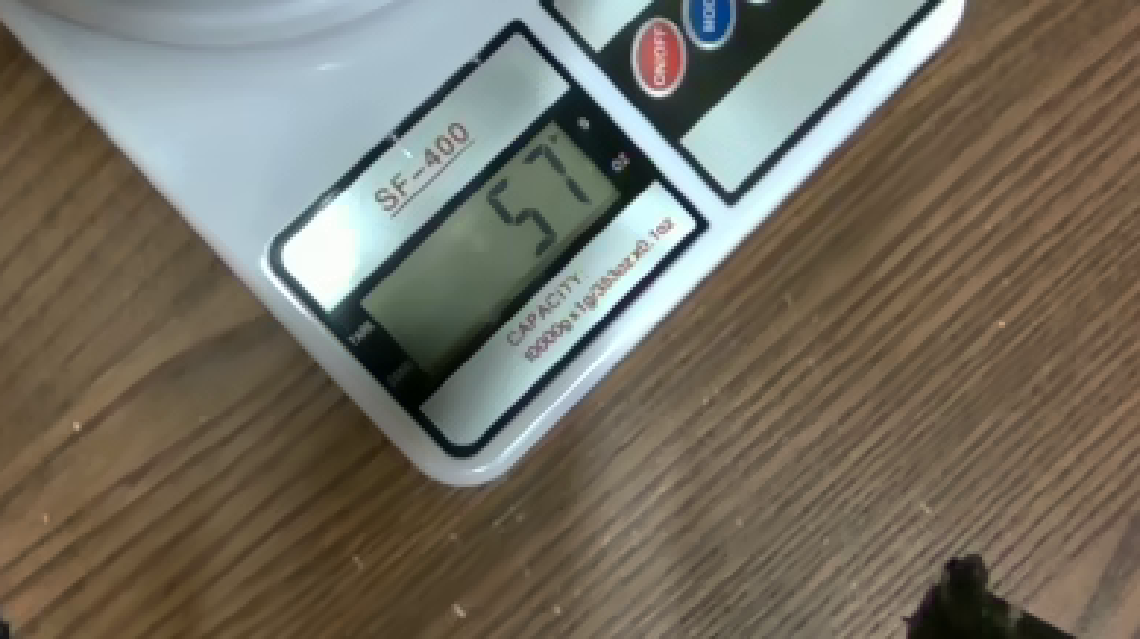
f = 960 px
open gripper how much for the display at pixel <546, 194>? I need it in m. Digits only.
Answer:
0.02
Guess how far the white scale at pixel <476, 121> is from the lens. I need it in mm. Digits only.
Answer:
183
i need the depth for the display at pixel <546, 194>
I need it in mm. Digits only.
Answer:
184
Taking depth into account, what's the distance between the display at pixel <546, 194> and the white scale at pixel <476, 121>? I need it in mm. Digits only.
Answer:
19
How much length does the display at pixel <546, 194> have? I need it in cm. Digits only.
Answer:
5
